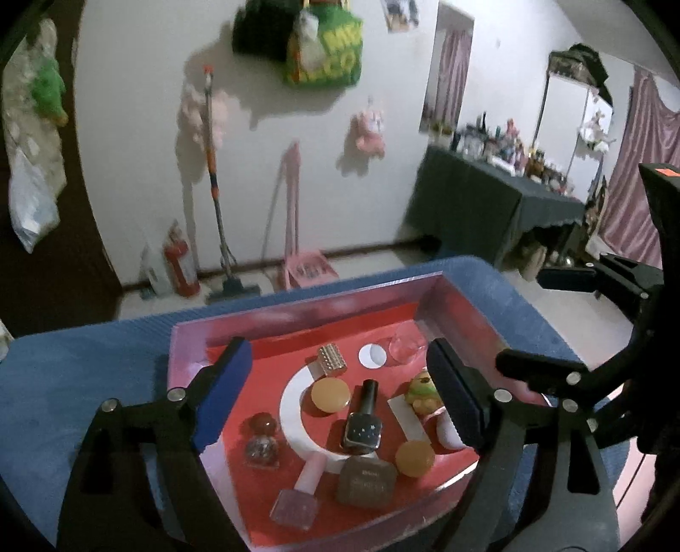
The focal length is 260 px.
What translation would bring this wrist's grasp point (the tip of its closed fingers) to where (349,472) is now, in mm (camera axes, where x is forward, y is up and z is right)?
(39, -131, 10)

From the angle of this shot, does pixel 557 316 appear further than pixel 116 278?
Yes

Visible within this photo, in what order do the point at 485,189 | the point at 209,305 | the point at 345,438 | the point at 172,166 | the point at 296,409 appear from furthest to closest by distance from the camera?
the point at 485,189 → the point at 172,166 → the point at 209,305 → the point at 296,409 → the point at 345,438

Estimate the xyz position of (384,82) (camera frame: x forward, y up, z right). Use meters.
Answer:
(1.031, 0.925, 0.229)

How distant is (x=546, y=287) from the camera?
0.541 feet

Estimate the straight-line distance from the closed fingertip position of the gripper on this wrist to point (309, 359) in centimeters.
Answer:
16.0

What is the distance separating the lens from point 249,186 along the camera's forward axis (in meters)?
1.146

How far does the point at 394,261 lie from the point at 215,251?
1.097 meters

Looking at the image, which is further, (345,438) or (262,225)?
(262,225)

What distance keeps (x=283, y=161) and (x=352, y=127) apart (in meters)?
0.377

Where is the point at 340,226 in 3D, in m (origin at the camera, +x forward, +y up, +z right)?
(1.500, 0.254, 0.016)

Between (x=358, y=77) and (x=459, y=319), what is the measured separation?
3.465 ft

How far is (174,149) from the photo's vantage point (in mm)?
885

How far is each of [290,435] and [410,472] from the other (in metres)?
0.116

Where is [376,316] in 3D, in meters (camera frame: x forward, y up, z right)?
(0.303, -0.053, 0.045)

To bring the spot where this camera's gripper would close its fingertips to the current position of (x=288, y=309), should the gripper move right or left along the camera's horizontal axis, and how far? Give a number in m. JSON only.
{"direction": "left", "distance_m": 0.048}

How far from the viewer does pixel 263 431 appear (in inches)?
7.49

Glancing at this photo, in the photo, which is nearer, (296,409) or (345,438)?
(345,438)

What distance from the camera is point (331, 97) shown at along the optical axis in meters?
1.009

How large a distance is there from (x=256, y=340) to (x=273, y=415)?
0.261 ft

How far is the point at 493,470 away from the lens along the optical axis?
1.66 inches

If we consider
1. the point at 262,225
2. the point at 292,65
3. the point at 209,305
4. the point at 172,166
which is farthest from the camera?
the point at 262,225

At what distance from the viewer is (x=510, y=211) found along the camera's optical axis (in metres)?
0.937

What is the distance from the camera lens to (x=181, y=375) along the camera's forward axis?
0.187 meters

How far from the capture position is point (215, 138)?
848 millimetres

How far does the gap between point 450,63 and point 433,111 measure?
338 mm

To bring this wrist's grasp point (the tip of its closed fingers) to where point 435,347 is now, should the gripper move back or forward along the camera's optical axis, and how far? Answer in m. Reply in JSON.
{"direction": "back", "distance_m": 0.023}
